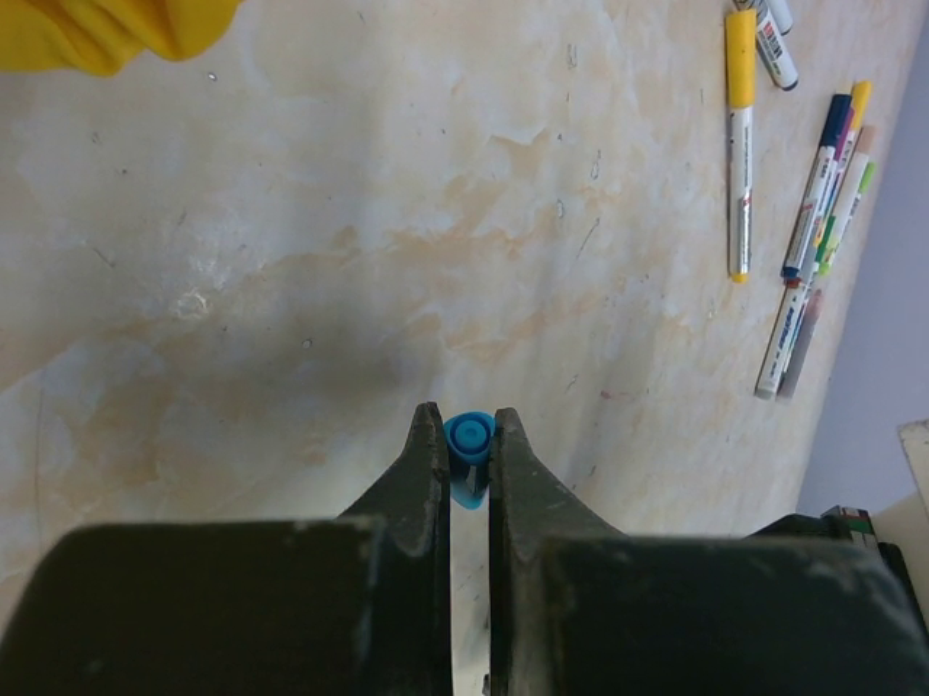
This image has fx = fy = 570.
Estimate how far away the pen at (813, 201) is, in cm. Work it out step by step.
Physical size ≈ 13.8 cm
Edges: (791, 278), (844, 94)
Size in the image = sqrt((844 - 791)^2 + (278 - 94)^2) = 191 px
Depth = focal length * physical size / size in the image = 570 * 13.8 / 191 = 41.2 cm
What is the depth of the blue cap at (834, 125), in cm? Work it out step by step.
Physical size ≈ 3.7 cm
Edges: (829, 145), (843, 95)
Size in the image = sqrt((843 - 829)^2 + (145 - 95)^2) = 52 px
Depth = focal length * physical size / size in the image = 570 * 3.7 / 52 = 40.6 cm
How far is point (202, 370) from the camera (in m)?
0.114
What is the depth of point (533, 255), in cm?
18.7
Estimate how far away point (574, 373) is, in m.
0.223
